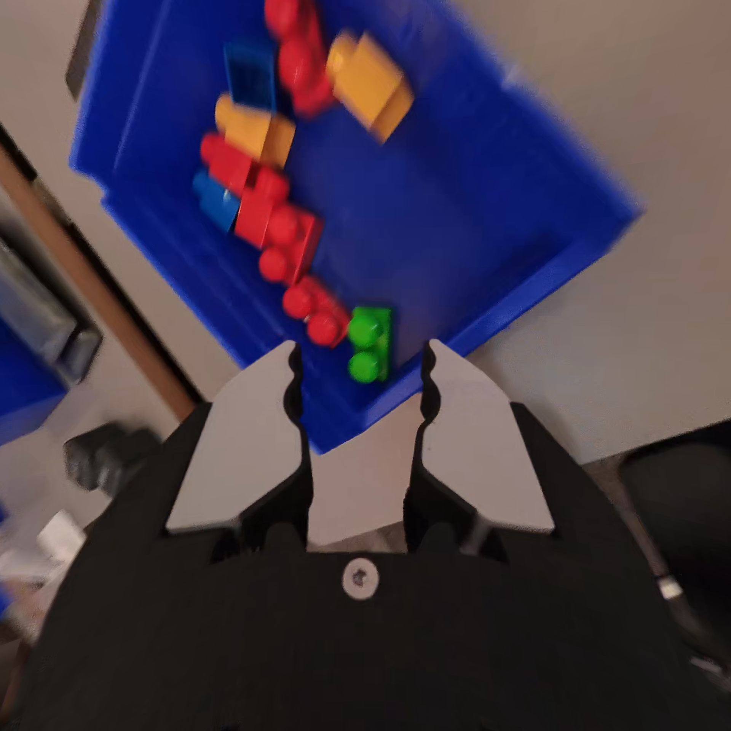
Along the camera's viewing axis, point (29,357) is 17.7 inches out.
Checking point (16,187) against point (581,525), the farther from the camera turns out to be point (16,187).
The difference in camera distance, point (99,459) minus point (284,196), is 4.9 inches.
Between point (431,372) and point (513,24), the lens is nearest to point (431,372).
